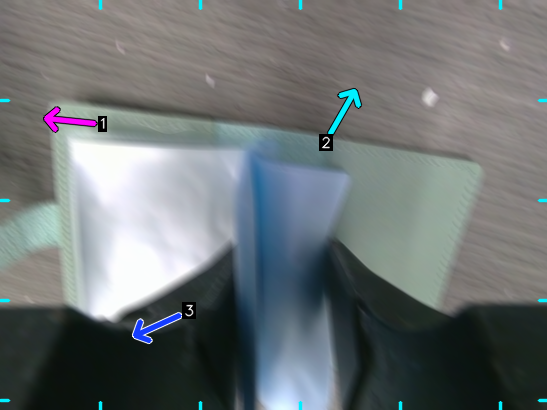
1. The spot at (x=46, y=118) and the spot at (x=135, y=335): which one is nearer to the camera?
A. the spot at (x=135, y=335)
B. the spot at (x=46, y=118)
A. the spot at (x=135, y=335)
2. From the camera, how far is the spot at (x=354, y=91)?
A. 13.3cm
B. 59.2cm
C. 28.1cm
A. 13.3cm
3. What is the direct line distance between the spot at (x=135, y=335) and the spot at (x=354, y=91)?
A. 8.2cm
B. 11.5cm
B. 11.5cm
